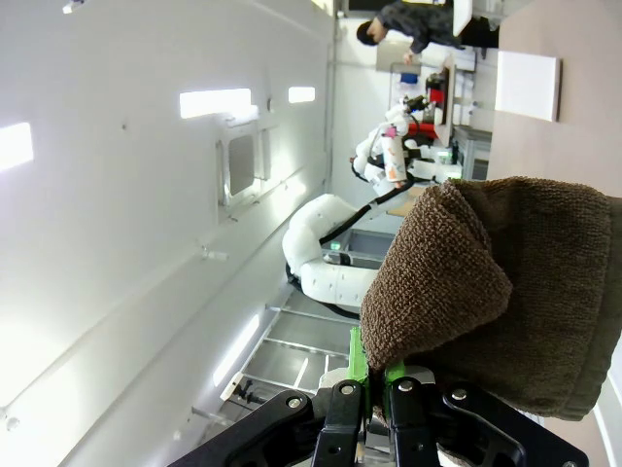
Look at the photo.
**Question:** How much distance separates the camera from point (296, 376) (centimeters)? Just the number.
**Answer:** 352.1

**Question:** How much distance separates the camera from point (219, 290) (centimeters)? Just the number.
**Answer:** 310.0

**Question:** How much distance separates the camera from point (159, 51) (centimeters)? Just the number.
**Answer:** 189.2

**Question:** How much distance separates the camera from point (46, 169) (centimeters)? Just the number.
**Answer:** 130.4

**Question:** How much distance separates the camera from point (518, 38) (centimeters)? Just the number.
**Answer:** 58.6

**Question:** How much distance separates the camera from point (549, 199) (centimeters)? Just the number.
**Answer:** 10.6

